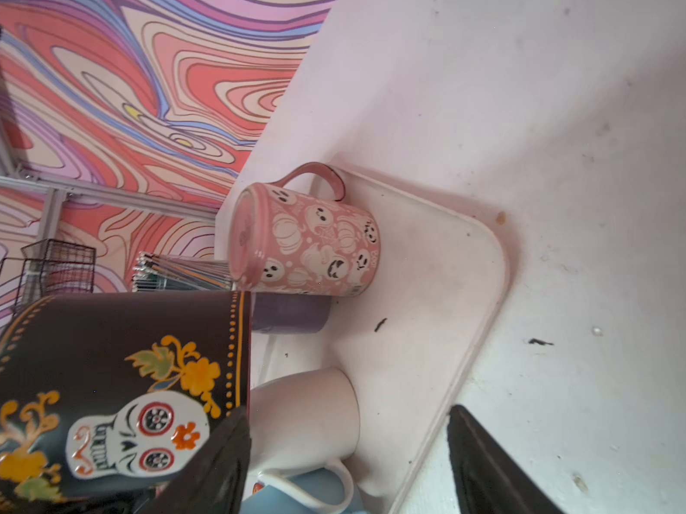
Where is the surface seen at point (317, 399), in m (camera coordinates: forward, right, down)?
(0.263, -0.023, 0.121)

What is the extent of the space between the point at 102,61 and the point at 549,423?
74.7cm

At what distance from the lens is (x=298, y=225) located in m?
0.224

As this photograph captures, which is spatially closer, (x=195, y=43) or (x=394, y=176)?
(x=394, y=176)

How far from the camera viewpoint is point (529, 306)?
0.552 feet

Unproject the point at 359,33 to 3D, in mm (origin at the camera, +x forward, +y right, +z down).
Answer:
(346, 20, -250)

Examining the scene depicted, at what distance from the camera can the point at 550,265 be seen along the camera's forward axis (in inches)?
6.38

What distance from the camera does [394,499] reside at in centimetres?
22.2

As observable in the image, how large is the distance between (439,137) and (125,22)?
0.534 m

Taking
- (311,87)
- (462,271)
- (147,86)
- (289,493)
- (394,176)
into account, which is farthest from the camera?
(147,86)

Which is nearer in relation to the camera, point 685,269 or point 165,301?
point 685,269

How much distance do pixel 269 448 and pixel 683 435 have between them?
23.4 centimetres

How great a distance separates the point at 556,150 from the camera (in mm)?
166

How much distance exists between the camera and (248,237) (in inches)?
9.21

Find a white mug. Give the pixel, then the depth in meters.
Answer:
[304, 415], 0.249 meters

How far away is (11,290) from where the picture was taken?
2.088 ft

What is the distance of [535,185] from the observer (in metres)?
0.172

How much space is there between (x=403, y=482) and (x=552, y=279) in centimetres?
17.5

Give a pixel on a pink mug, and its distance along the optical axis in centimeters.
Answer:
(308, 245), 22.8 centimeters
